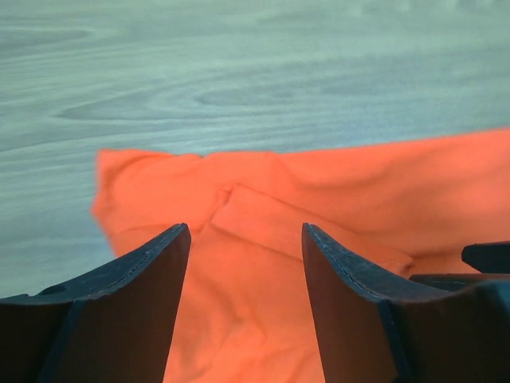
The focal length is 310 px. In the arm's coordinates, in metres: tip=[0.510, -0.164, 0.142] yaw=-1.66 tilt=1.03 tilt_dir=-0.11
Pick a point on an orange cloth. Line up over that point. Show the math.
Orange cloth: pixel (404, 203)
Going straight down, the gripper lands at: (245, 233)
Gap right in the picture ~ 0.139 m
Gap up in the picture ~ 0.027 m
Picture right, in the arm's axes = (cos(yaw), sin(yaw)) = (cos(-1.66), sin(-1.66)) = (-0.089, -0.996)
Picture up, in the arm's axes = (-sin(yaw), cos(yaw)) = (0.996, -0.089)
Move = gap right * picture right + gap up * picture up = 0.139 * (-0.089, -0.996) + 0.027 * (0.996, -0.089) = (0.015, -0.141) m
New position = tip + move = (0.510, -0.164) + (0.015, -0.141) = (0.525, -0.305) m
Length of the move = sqrt(0.015**2 + (-0.141)**2) = 0.142 m
Lined up before moving (within 0.02 m)? 0.142 >= 0.02, so no
